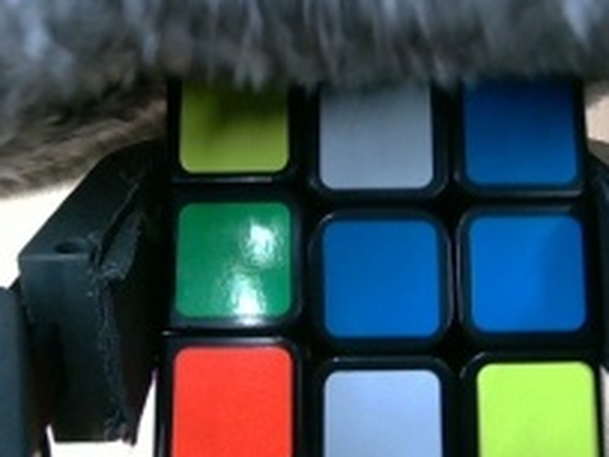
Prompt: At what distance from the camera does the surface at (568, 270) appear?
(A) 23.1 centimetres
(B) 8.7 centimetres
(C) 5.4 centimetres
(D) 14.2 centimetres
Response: B

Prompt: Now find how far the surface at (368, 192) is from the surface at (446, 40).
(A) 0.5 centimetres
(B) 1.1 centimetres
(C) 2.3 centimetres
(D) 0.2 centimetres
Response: C

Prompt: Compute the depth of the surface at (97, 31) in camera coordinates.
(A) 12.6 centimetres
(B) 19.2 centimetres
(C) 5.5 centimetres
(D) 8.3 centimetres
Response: D

